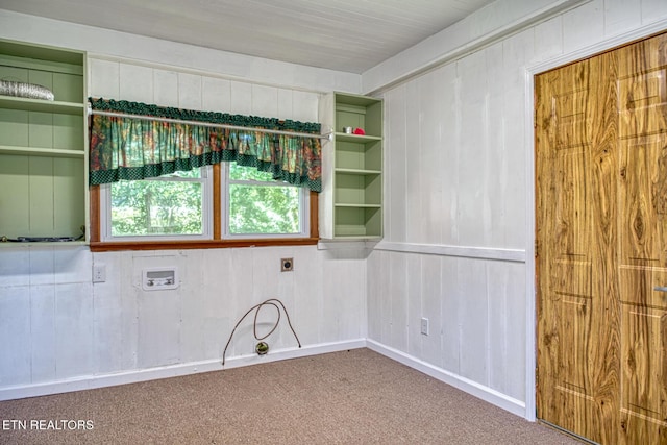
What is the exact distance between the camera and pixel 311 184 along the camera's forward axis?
4.02 meters

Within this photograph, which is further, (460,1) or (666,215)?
(460,1)

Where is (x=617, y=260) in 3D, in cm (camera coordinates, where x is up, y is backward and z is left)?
(-19, -230, -147)

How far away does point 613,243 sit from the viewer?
2.31 metres

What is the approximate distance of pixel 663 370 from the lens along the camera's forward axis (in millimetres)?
2119

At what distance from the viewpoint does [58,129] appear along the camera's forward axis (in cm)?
315

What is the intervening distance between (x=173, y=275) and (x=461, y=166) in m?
2.35

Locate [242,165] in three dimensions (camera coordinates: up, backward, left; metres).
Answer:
(0.48, -3.71, 0.76)

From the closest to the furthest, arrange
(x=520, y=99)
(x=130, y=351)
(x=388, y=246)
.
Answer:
(x=520, y=99) < (x=130, y=351) < (x=388, y=246)

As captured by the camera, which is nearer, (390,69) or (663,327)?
(663,327)

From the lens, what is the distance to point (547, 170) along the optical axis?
8.65 ft

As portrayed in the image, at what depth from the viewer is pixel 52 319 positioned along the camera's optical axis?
3.14 metres

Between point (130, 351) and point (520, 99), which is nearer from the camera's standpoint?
point (520, 99)

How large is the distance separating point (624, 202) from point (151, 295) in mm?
3184

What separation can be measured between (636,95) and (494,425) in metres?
1.96

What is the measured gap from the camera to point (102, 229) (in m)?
3.30

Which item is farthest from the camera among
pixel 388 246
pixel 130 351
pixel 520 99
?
pixel 388 246

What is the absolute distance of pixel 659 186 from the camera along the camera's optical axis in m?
2.13

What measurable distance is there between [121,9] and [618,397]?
3715 millimetres

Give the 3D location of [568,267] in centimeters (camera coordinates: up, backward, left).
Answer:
(-25, -254, -134)

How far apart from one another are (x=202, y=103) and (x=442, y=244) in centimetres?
222

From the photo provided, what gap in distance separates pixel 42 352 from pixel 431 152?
3185 millimetres

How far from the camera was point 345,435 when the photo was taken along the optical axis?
2.54 meters
